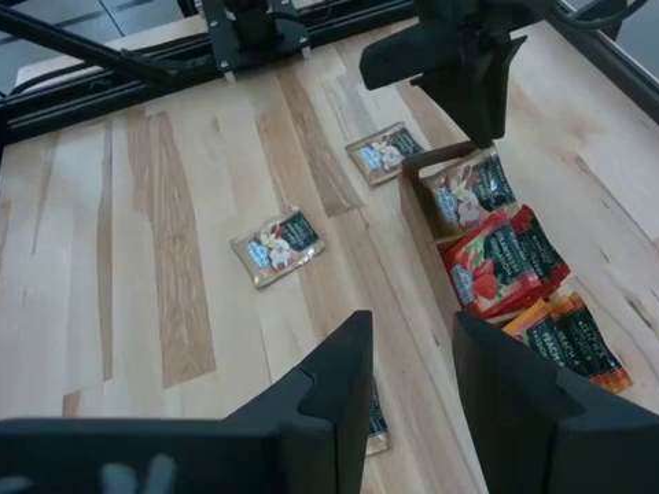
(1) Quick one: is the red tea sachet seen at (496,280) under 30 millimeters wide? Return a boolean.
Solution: False
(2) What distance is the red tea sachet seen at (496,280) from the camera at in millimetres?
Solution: 328 millimeters.
